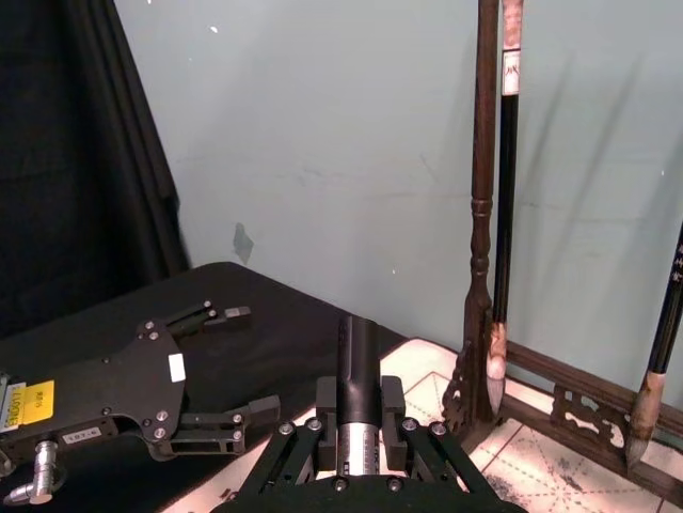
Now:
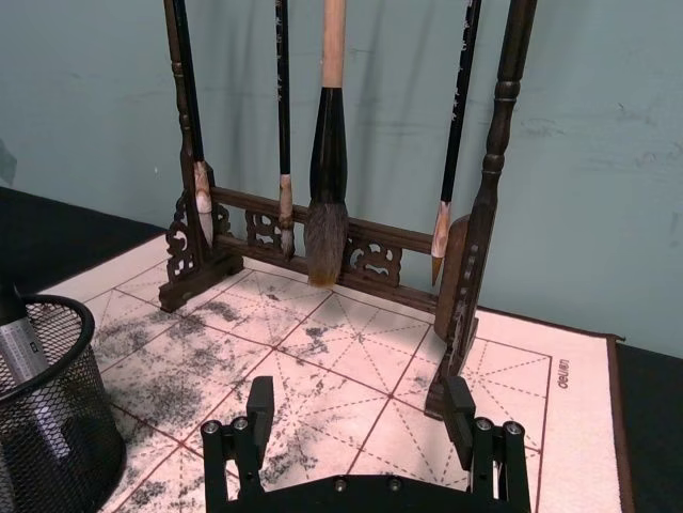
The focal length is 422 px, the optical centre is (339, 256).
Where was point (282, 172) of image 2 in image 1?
[652, 369]
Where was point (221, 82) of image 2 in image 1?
hidden
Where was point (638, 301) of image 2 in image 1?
out of view
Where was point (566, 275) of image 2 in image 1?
out of view
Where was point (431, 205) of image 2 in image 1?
out of view
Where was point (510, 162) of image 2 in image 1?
out of view
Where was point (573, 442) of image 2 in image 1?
out of view
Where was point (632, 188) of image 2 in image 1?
out of view
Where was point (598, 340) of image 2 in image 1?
out of view
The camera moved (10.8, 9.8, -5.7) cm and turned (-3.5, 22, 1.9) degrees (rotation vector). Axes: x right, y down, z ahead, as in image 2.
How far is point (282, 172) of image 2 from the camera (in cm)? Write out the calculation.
In image 1: (652, 369)
Lens distortion: small
With the camera's turn undone = (652, 369) rotated by (3.5, -22, -1.9) degrees = (449, 319)
Parallax in x = 449 − 282 = 167 px
Pixels from centre = 449 − 339 = 110 px
Depth = (focal length × move right − pixels from centre × move ahead) ÷ parallax = (422 × 10.8 − 110 × (-5.7)) ÷ 167 = (4557.6 − (-627)) ÷ 167 = 5184.6 ÷ 167 = 31.0 cm
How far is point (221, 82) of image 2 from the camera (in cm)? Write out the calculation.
In image 1: hidden, so can't triangulate
Estimated depth ≈ 43.6 cm
